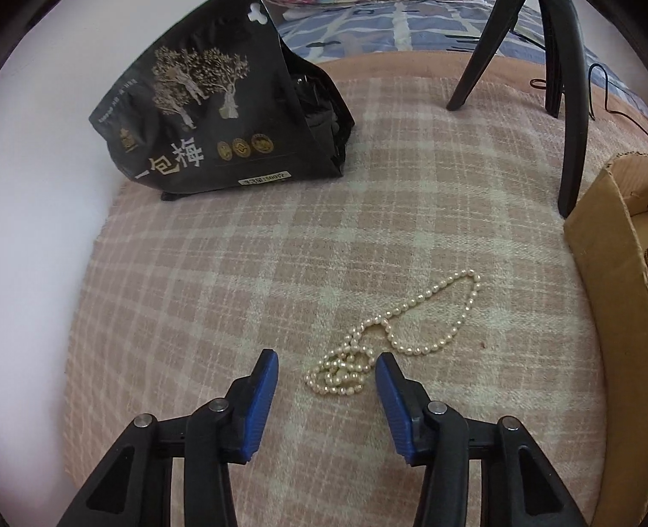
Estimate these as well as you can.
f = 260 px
**Of the black snack bag seen at (219, 132) and the spot at pixel (497, 323), which lies nearer to the camera?**
The spot at pixel (497, 323).

**quick q: the spot at pixel (289, 397) under 3.1 inches from the cam?**
Nope.

**checking depth order, the spot at pixel (411, 414) or the spot at pixel (407, 155) nearer the camera?**
The spot at pixel (411, 414).

**What's the depth to the spot at pixel (344, 112) in inches? Round it. Don't use digits.**
Seven inches.

**Please estimate how far the black snack bag seen at (219, 132) lies from the spot at pixel (497, 323). (Unit: inches) Round it. Don't use digits.**
Eight inches.

**Do you think the spot at pixel (438, 112) or the spot at pixel (499, 217) is closer to the camera?**
The spot at pixel (499, 217).

